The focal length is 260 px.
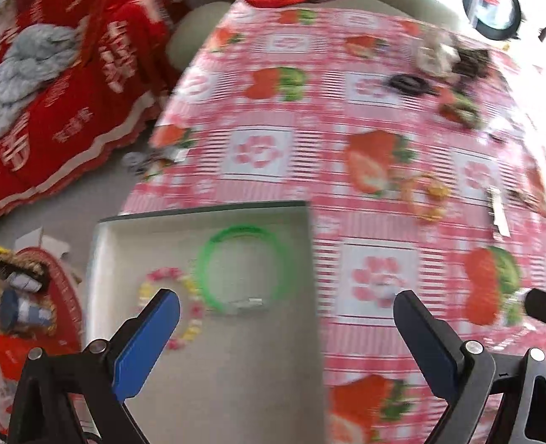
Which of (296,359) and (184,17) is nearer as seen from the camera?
(296,359)

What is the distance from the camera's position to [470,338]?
0.164 meters

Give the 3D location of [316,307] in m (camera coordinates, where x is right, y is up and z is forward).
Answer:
(0.033, -0.067, 0.193)

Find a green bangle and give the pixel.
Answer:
[242, 265]

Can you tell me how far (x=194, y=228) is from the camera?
22.8 cm

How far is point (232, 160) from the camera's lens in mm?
270

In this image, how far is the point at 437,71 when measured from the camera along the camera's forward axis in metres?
0.276

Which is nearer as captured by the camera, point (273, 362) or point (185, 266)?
point (273, 362)

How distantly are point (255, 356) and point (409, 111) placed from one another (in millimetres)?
316

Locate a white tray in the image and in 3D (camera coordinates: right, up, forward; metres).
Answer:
(115,249), at (-0.167, -0.030, 0.237)

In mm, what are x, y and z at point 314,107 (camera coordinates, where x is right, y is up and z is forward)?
(49, 137, 285)

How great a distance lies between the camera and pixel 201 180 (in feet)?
0.873

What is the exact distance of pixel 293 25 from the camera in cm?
38.6

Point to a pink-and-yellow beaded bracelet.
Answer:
(191,307)

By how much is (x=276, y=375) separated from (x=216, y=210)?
14.2cm

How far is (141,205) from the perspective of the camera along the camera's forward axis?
0.874ft

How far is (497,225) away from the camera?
0.647 ft

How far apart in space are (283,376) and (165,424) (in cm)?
12.5

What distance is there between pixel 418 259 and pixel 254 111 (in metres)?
0.246

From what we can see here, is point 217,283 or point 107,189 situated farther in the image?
point 107,189
